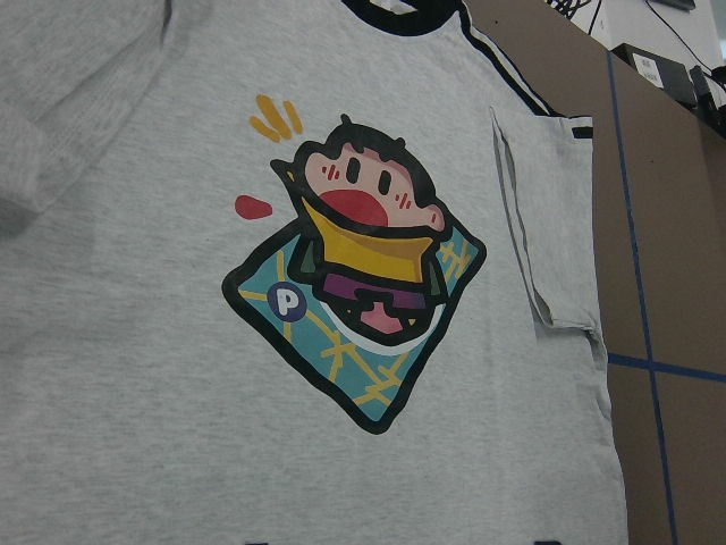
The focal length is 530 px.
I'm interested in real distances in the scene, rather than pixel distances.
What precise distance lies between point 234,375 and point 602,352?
356 millimetres

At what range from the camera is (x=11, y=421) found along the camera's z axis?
8.68 inches

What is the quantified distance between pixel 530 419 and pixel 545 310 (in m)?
0.10

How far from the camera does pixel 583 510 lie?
1.397 ft

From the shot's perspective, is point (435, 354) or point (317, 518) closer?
point (317, 518)

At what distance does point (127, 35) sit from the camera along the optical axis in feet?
0.96

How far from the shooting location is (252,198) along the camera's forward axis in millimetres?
315

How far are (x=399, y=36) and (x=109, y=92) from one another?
244 mm

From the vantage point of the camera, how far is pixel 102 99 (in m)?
0.28

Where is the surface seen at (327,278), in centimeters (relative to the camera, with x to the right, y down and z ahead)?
(-2.3, 0.2, 33.4)

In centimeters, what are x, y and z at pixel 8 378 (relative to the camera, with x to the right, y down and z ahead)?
(-15.1, 4.4, 22.3)

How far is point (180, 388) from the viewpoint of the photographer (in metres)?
0.27

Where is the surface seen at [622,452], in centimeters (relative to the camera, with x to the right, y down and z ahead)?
(23.6, 16.1, 48.0)

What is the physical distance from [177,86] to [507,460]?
0.34 metres

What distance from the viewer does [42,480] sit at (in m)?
0.22

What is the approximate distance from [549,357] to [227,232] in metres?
0.29

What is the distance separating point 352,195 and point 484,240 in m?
0.13

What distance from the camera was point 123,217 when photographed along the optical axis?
268 mm

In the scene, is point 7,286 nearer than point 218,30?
Yes

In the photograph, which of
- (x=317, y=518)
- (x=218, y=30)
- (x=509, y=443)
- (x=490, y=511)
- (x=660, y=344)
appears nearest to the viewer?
(x=317, y=518)

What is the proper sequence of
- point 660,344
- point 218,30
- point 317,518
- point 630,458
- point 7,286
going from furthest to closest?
point 660,344
point 630,458
point 218,30
point 317,518
point 7,286

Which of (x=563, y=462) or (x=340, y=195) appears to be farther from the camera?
(x=563, y=462)

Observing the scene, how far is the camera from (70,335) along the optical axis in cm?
24.1
